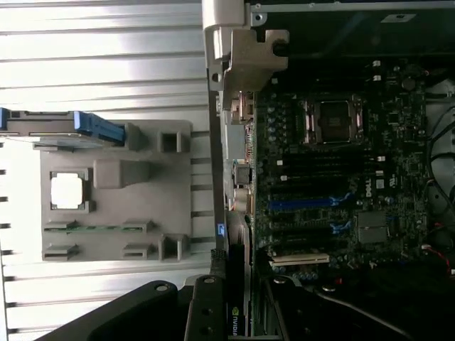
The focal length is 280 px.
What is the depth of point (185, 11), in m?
0.410
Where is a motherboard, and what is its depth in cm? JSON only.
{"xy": [337, 154], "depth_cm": 40.7}
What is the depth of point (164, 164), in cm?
41.6
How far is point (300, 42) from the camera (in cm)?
34.8
